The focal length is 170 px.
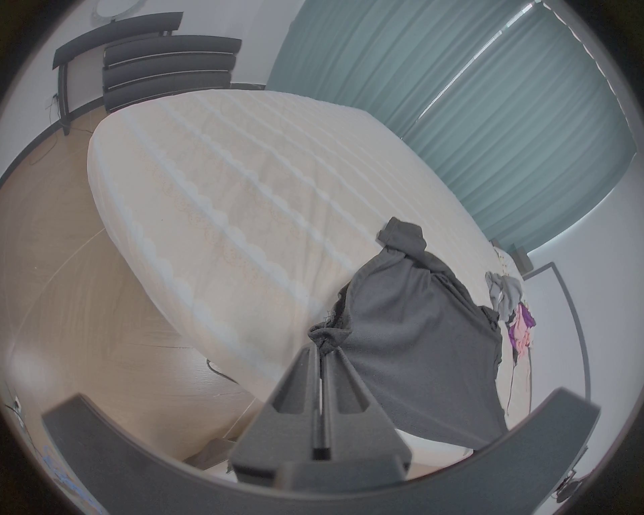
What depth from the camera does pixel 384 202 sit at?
0.356 m

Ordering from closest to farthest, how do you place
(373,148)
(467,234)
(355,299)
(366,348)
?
(366,348) < (355,299) < (373,148) < (467,234)

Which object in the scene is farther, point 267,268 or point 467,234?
point 467,234

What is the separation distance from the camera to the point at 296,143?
309mm

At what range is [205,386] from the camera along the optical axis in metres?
0.360

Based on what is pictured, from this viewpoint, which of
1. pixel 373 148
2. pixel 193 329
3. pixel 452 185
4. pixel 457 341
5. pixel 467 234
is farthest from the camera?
pixel 452 185

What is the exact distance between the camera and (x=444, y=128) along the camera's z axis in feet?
3.382

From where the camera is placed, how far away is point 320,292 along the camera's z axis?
0.187 m

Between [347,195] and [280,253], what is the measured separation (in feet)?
0.594

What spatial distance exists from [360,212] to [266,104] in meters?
0.392

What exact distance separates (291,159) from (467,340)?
1.579 feet

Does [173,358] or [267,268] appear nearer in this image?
[267,268]

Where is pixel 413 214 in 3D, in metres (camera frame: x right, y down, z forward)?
(0.234, -0.111, 0.407)

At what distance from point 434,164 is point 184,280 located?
1.800 metres

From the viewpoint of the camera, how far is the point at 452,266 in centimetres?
39.2

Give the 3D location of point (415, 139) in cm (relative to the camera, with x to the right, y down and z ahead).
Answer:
(81.7, -102.6, 121.4)

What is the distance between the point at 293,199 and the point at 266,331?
0.171 meters

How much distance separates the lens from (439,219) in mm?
510

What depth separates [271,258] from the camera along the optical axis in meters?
0.179

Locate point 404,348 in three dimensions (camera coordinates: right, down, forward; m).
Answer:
(0.099, 0.109, 0.181)

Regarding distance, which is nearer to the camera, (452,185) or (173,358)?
(173,358)

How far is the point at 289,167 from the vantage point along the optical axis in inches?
10.28

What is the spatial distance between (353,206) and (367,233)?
0.180ft
